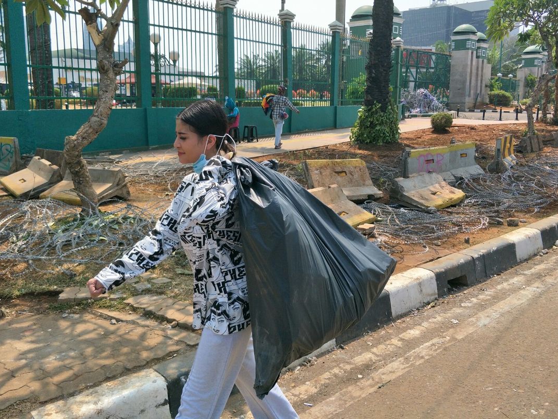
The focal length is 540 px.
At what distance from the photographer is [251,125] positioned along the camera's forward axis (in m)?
15.9

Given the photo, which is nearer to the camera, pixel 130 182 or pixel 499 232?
pixel 499 232

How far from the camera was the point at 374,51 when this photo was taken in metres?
13.6

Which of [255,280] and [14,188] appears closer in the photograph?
[255,280]

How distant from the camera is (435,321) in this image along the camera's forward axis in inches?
179

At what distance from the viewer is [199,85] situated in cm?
1424

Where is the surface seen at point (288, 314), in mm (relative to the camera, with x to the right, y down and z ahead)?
(37, 391, 2020)

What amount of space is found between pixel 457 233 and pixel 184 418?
5.12 meters

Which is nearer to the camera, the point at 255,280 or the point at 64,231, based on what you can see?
the point at 255,280

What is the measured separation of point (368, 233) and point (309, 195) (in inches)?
154

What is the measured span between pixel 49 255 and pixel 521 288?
4.53 m

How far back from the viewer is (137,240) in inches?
213

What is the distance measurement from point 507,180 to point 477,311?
536cm

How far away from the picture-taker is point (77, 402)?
2721 mm

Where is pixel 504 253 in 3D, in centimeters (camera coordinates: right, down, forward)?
(250, 48, 599)

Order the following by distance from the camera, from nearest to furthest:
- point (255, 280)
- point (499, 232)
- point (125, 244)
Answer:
point (255, 280), point (125, 244), point (499, 232)

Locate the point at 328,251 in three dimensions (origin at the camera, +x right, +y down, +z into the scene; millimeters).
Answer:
(203, 172, 2209)

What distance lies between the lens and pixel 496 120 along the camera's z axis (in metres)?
27.0

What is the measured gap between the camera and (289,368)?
368cm

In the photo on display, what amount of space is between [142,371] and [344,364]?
1.42m

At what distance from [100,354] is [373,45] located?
39.1 ft

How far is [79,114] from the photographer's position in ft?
38.6

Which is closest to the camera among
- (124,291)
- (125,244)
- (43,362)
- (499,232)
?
(43,362)
